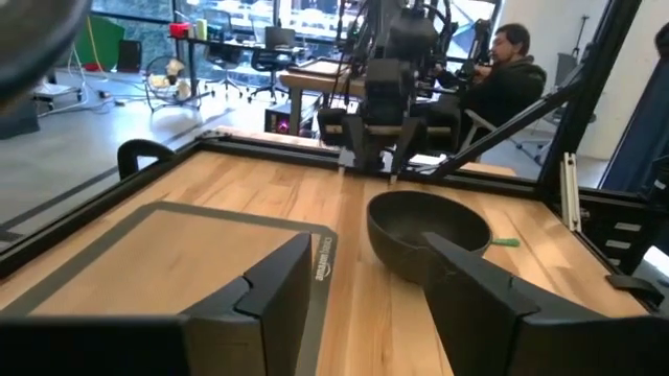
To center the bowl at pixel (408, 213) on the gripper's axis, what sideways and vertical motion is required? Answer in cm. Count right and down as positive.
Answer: 8.8, 13.6
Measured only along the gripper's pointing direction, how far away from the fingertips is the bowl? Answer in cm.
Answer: 33.9
